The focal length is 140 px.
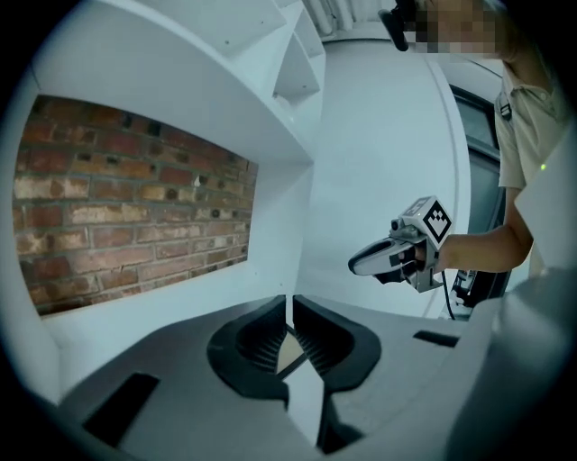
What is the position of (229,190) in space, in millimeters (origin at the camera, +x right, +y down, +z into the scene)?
(-250, -164, 531)

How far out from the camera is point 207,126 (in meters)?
0.249

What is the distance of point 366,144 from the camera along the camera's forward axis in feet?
2.061

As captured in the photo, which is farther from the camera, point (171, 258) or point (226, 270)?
point (226, 270)

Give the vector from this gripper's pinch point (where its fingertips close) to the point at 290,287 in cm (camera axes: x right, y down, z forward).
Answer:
(-0.3, 17.5, 40.2)

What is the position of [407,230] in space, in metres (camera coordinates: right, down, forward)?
(0.205, 0.002, 0.195)

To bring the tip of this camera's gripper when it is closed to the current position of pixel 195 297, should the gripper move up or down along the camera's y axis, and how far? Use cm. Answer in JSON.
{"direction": "down", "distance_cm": 16.3}

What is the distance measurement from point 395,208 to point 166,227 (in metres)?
0.961

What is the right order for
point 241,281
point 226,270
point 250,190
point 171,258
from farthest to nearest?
point 250,190 > point 241,281 > point 226,270 > point 171,258

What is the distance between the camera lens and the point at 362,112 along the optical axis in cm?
60.9

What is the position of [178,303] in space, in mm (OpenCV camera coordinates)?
(-324, 217, 303)

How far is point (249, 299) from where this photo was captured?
1.456ft

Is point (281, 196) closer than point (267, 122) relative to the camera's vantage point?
No

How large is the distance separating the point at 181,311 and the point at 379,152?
108.1 cm

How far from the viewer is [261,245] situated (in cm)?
55.9

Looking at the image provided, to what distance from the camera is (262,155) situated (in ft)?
1.411

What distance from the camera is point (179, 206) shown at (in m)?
0.361

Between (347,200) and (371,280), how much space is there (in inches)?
18.09

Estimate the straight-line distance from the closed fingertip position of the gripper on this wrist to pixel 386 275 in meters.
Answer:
0.223

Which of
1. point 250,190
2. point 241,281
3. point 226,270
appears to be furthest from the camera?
point 250,190

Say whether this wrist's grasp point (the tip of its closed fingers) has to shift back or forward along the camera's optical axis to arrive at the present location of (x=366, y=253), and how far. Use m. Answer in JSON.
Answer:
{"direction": "forward", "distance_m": 0.131}

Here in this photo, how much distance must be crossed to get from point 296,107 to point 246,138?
0.999 feet

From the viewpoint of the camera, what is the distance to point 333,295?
29.65 inches

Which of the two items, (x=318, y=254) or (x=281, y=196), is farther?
(x=318, y=254)

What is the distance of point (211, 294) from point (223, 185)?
41.4cm

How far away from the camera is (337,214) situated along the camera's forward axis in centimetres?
72.7

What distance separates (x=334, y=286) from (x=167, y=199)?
87.2 cm
